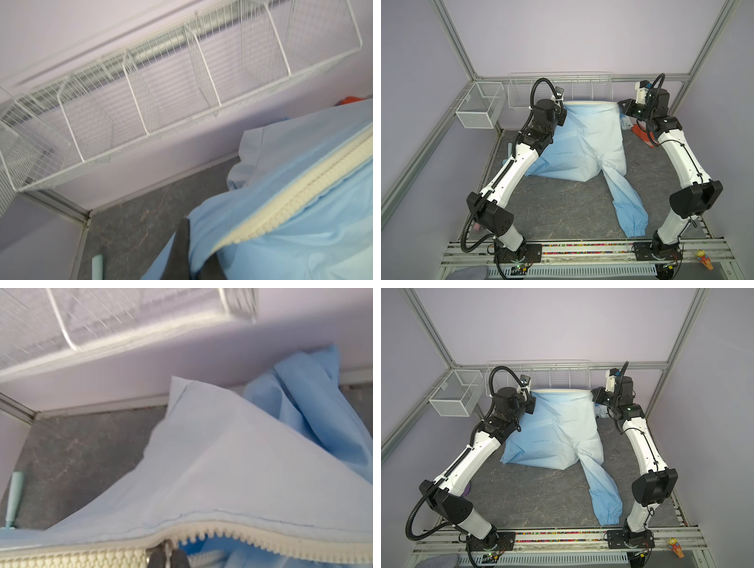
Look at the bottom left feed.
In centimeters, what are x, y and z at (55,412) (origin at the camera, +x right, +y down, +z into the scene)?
(-35.5, -4.2, 73.1)

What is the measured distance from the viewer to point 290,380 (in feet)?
1.167

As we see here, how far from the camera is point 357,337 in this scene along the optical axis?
365 mm

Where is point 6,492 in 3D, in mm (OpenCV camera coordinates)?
(-454, 150, 690)

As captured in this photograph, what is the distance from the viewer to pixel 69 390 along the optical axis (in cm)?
64.7

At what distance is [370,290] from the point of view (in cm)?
30.8

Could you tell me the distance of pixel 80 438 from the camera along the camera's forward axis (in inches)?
24.94

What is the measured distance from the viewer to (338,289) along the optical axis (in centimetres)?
31.2

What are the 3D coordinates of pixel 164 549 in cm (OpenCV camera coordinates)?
(-0.8, 3.7, 9.5)

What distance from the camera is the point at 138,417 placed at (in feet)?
1.880

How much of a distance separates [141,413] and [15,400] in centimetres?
43.0

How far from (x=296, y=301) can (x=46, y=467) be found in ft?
1.973

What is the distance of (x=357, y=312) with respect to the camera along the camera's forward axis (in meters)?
0.333

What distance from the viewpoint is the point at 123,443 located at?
1.847 ft
